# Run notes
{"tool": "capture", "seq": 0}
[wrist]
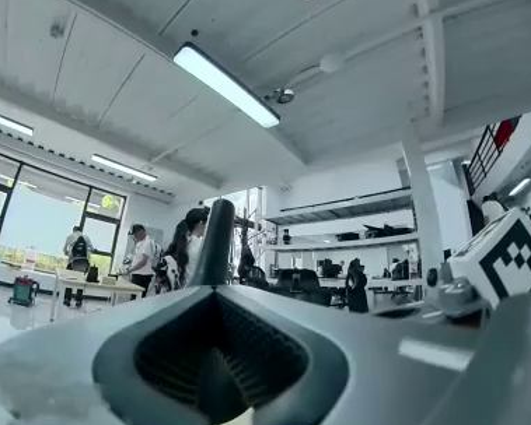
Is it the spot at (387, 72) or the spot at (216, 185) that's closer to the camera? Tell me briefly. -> The spot at (387, 72), by the look of it.
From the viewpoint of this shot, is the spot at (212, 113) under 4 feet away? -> No.
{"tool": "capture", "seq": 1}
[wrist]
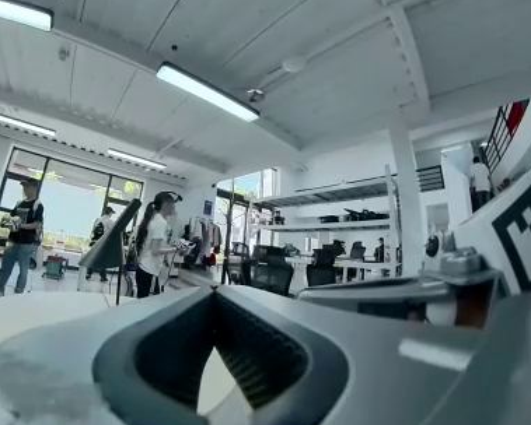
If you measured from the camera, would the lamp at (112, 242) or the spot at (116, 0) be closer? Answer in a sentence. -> The lamp at (112, 242) is closer to the camera.
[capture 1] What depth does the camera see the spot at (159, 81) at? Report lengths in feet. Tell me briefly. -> Around 5.3 feet.
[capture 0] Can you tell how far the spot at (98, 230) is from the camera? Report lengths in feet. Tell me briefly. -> 10.5 feet or so.
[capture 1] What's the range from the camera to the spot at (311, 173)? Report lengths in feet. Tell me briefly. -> Depth: 24.0 feet.
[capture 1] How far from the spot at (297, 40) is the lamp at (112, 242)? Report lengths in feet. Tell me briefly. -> Straight line: 5.7 feet.
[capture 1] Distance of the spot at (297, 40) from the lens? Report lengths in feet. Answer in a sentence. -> It's 4.3 feet away.
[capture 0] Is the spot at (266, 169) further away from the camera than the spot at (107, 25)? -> Yes.
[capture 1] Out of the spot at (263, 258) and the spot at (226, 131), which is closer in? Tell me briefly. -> the spot at (263, 258)
